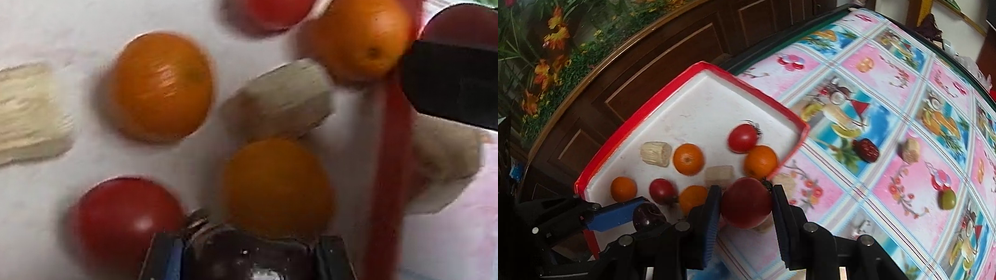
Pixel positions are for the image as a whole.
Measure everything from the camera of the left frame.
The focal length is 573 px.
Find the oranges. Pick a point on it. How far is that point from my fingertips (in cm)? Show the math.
Where the fingertips would meet: pixel (247, 252), depth ≈ 13.1 cm
Oranges: pixel (160, 86), depth ≈ 16.8 cm
Forward = object depth − fingertip depth = 16.8 − 13.1 = 3.7 cm
Right of the fingertips ≈ -2.6 cm
Down from the fingertips ≈ -4.0 cm
Total distance = √(forward² + right² + down²) = √(3.7² + (-2.6)² + (-4.0)²) = 6.0 cm
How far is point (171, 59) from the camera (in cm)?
17.1
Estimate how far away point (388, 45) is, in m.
0.198
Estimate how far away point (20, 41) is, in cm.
19.8
